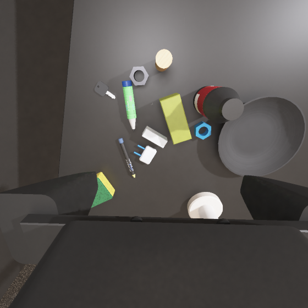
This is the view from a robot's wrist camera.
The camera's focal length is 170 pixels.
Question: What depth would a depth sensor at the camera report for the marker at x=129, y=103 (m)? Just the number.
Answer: 0.338

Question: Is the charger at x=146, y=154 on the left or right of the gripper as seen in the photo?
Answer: left

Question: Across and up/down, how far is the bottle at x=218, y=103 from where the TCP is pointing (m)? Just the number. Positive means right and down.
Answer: [0.082, -0.039]

